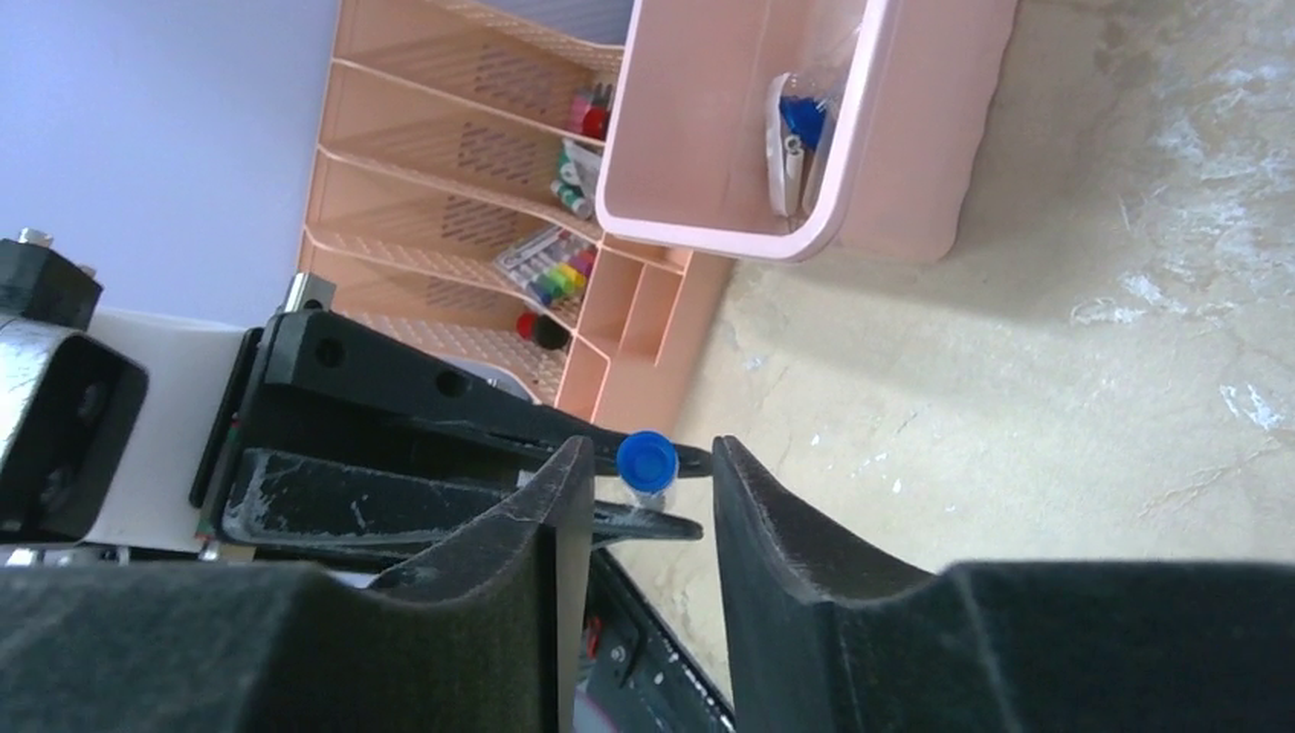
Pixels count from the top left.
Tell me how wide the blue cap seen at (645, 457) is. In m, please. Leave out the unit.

0.013

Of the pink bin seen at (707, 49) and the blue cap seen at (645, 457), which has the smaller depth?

blue cap

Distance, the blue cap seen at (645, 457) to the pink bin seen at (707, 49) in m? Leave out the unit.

0.413

